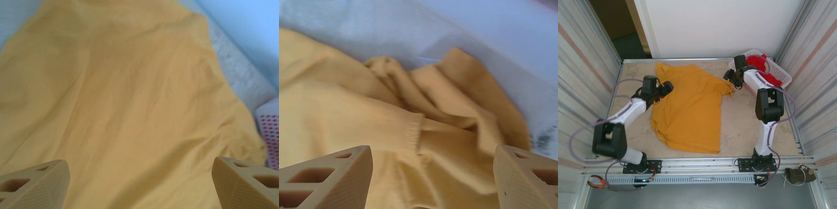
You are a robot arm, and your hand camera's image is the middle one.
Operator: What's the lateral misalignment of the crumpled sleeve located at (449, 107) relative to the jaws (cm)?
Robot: Around 1.1cm to the right.
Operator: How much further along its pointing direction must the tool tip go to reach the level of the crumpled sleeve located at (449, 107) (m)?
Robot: 0.050m or so.
